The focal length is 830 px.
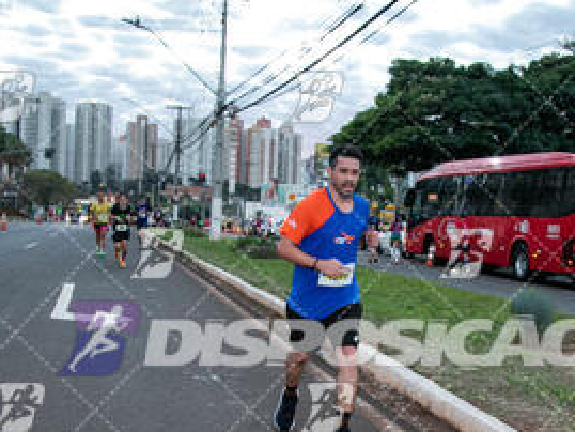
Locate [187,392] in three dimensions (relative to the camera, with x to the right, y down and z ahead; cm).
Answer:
(-79, 140, 655)

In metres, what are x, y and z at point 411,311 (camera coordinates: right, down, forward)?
(1.83, 1.40, 12.03)

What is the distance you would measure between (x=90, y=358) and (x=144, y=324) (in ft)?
8.28

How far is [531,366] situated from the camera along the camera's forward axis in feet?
25.9

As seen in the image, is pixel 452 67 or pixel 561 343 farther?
pixel 452 67

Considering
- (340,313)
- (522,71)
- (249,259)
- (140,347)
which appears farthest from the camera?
(522,71)

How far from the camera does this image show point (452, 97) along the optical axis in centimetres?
4156

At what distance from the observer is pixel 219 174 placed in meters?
32.2

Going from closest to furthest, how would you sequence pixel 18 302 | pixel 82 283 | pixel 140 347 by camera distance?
pixel 140 347 < pixel 18 302 < pixel 82 283

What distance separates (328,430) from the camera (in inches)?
221

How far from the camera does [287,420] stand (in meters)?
5.50

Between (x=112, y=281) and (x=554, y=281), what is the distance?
1483cm

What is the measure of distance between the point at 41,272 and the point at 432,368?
1122cm

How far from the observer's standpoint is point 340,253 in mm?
5242

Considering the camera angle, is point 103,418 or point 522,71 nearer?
point 103,418

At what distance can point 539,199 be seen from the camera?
23.6 m

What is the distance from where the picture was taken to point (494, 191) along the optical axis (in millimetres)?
26392

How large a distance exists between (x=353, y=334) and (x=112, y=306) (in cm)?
730

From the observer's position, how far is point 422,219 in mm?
32754

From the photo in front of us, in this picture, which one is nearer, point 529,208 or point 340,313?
point 340,313

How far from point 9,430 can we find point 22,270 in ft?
40.7

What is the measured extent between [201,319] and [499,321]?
4006 mm

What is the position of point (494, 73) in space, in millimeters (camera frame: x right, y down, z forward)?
(10670, -7258, 42675)
